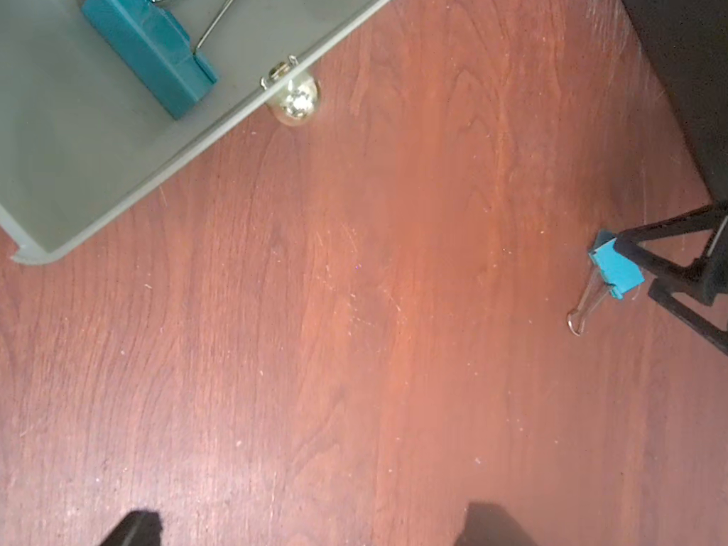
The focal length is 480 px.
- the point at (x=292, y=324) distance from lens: 26.1 cm.
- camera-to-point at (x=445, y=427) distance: 32.9 cm.
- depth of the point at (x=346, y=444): 28.5 cm.
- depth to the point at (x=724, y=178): 47.8 cm.
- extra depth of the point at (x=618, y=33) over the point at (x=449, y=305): 8.8 cm.
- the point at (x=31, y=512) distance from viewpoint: 19.6 cm.
